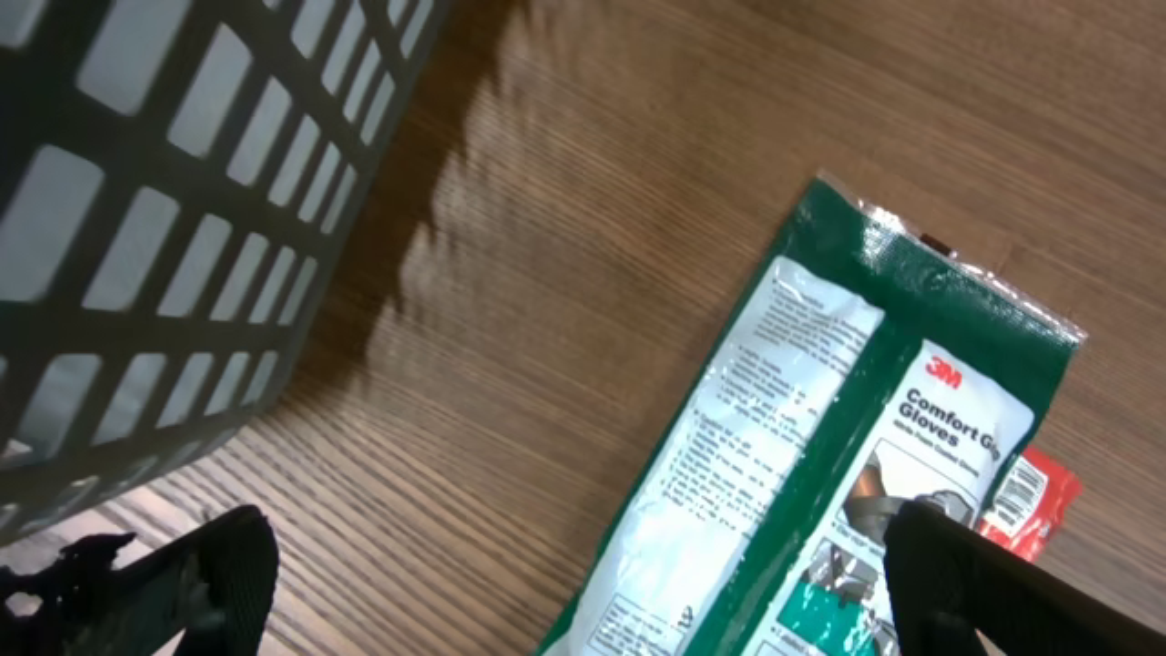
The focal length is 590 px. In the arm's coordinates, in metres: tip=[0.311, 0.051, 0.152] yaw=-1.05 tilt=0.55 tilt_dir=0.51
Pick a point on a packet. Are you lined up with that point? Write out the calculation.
Packet: at (1039, 491)
Spot straight below the gripper: (579, 441)
Gap right in the picture ≈ 0.199 m
Gap up in the picture ≈ -0.019 m
Picture right, in the arm's axes = (cos(yaw), sin(yaw)) = (cos(-1.05), sin(-1.05)) = (0.498, -0.867)
Picture up, in the arm's axes = (-sin(yaw), cos(yaw)) = (0.867, 0.498)
Move = gap right · picture right + gap up · picture up = 0.199 · (0.498, -0.867) + (-0.019) · (0.867, 0.498) = (0.083, -0.182) m
New position = tip + move = (0.311, 0.051) + (0.083, -0.182) = (0.394, -0.131) m
Distance to move = √(0.083² + (-0.182)²) = 0.200 m
Lined up (within 0.02 m)? 0.200 ≥ 0.02, so no
